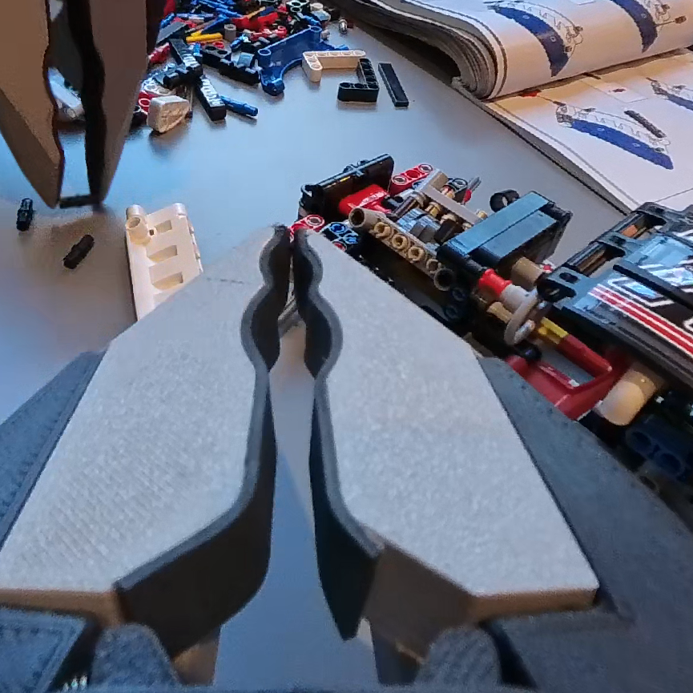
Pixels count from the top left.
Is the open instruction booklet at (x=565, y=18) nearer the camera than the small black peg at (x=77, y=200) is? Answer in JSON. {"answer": false}
